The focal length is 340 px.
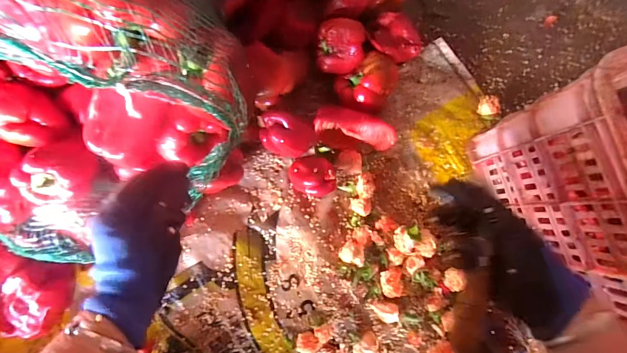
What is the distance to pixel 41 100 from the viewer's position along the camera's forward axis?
15.74 inches

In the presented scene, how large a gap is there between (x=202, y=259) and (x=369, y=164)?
31.8 centimetres

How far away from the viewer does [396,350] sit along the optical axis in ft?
1.77

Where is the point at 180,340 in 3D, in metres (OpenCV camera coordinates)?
(-0.212, 0.262, 0.541)

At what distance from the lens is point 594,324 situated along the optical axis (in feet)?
0.91

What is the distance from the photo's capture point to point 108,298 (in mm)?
260

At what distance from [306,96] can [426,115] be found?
8.42 inches

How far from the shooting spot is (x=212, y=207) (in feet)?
1.83

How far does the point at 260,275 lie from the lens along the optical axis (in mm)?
558

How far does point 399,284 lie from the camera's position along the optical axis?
20.97 inches

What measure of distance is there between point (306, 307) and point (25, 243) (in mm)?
402

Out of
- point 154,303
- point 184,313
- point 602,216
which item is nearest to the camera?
point 154,303

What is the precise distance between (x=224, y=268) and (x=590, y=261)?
0.49 metres

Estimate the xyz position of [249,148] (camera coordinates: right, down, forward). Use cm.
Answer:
(-11.0, -4.8, 58.9)

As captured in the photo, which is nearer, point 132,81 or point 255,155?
point 132,81

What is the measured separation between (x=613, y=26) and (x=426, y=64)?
35.7 centimetres

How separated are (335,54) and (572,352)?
469 millimetres

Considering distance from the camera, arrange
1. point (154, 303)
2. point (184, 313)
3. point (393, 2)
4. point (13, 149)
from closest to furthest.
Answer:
point (154, 303), point (13, 149), point (184, 313), point (393, 2)

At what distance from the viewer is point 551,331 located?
0.974 ft

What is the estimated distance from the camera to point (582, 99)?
0.33 metres

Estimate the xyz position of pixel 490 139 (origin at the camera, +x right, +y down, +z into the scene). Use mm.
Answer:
(280, -59, 535)

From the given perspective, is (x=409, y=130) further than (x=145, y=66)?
Yes
